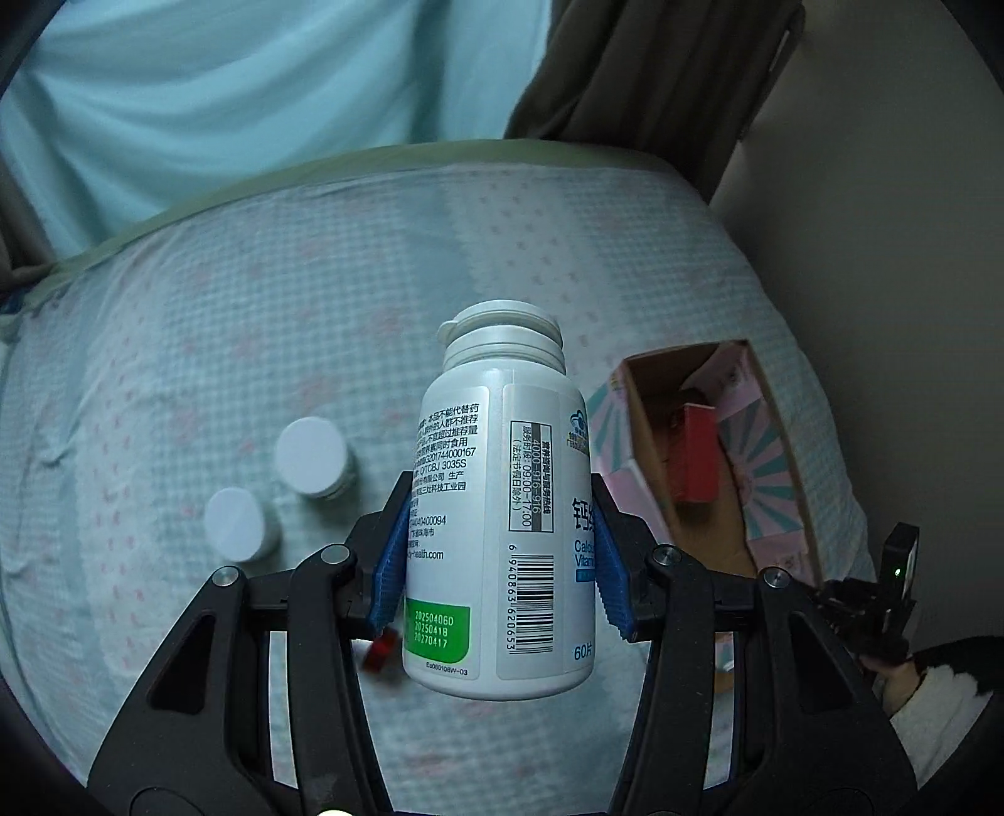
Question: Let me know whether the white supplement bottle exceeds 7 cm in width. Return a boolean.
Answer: False

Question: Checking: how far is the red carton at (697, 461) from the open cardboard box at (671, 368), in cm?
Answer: 9.9 cm.

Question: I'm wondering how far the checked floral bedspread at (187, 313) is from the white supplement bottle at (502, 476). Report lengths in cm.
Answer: 51.1 cm.

